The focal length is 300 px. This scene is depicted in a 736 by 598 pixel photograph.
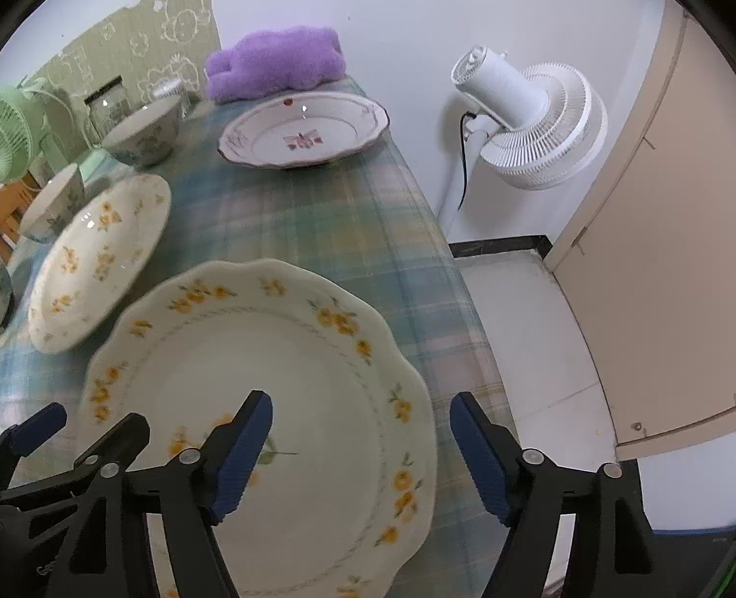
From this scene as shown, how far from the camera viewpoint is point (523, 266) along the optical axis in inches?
43.49

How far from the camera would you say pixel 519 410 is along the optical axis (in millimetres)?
829

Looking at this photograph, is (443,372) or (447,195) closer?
(443,372)

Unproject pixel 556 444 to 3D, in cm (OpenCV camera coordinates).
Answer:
(62.8, 46.8, 76.0)

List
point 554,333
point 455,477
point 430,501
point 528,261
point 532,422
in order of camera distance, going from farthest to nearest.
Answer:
point 528,261
point 554,333
point 532,422
point 455,477
point 430,501

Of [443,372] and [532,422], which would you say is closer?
[443,372]

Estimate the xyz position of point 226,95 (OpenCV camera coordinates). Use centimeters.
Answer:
(-21.9, -32.8, 35.5)

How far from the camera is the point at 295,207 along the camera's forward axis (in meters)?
0.24

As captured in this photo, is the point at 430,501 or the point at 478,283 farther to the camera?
the point at 478,283

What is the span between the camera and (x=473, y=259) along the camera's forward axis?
1.11 m

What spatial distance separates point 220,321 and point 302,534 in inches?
5.26

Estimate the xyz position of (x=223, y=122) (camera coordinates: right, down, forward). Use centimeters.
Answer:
(-20.1, -25.5, 33.6)

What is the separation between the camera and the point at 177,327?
160 millimetres

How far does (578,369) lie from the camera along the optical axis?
0.89 metres

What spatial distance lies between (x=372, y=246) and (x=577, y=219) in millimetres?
1041

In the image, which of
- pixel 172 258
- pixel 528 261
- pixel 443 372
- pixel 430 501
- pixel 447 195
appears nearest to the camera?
pixel 430 501

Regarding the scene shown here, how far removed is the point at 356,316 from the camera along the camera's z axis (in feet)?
0.50

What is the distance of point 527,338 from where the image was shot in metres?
0.95

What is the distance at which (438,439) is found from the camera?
14.9 centimetres

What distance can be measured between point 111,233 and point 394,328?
0.30m

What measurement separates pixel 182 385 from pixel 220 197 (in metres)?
0.18

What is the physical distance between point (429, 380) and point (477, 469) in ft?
0.28

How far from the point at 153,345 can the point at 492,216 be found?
1.01m
